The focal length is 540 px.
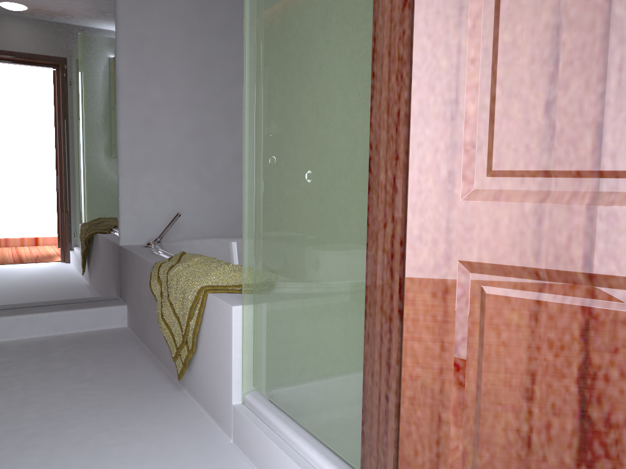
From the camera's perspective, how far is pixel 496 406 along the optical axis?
0.79 m

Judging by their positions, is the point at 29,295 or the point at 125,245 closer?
the point at 29,295

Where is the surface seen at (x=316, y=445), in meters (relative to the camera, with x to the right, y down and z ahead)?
(0.01, 0.55, 1.41)

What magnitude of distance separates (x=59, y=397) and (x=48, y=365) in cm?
41

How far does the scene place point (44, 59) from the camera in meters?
2.93

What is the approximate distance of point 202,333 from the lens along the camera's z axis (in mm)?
1993

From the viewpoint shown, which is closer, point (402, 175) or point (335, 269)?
point (402, 175)

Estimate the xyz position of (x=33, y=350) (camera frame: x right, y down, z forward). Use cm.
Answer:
(-137, 57, 266)

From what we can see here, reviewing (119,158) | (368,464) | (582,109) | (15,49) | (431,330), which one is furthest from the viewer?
(119,158)

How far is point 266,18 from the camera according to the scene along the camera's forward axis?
1.58m

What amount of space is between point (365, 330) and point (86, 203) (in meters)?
2.52

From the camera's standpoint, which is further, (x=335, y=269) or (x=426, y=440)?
(x=335, y=269)

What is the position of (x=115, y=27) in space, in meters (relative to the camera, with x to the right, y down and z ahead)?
(-1.13, -1.18, 3.10)

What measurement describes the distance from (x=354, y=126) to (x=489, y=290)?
22.2 inches

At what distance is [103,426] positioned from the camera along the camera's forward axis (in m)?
1.86

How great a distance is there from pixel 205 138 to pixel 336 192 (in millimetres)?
2335

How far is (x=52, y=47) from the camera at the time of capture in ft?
9.66

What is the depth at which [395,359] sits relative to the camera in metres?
0.92

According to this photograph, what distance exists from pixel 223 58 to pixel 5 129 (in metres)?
1.34

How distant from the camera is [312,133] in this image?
54.3 inches

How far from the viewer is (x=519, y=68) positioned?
74 cm

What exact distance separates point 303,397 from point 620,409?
0.90 meters

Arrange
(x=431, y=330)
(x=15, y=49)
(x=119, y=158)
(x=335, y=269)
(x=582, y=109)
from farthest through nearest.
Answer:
(x=119, y=158)
(x=15, y=49)
(x=335, y=269)
(x=431, y=330)
(x=582, y=109)
